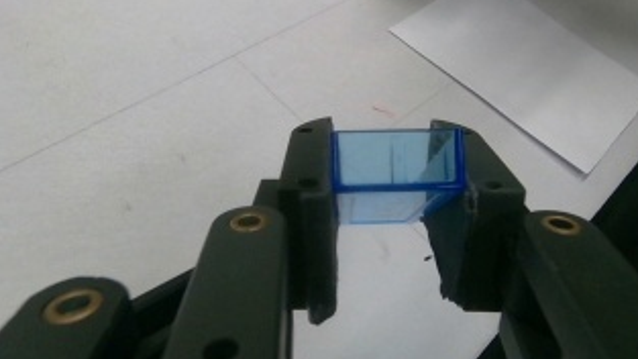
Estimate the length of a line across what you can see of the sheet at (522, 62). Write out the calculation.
Physical span ≈ 14.5 cm
Edges: (436, 0), (620, 132)
Apparent span = √((620 − 436)² + (132 − 0)²) = 226 px
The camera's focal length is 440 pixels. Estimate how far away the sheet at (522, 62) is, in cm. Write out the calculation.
Depth = focal length × physical span / apparent span = 440 × 14.5 / 226 = 28.2 cm
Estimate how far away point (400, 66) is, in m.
0.27
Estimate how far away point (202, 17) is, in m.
0.26
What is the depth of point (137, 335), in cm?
6.7
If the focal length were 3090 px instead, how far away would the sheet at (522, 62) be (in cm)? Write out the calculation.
Depth = focal length × physical span / apparent span = 3090 × 14.5 / 226 = 198.3 cm
